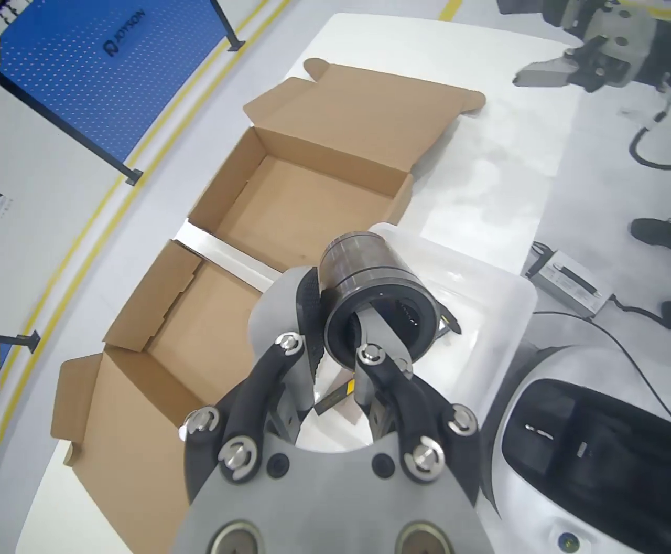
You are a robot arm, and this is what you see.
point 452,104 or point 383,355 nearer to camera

point 383,355

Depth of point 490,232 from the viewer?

37.4 centimeters

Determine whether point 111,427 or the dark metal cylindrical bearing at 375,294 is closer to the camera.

the dark metal cylindrical bearing at 375,294

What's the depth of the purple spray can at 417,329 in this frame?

no purple spray can in this image

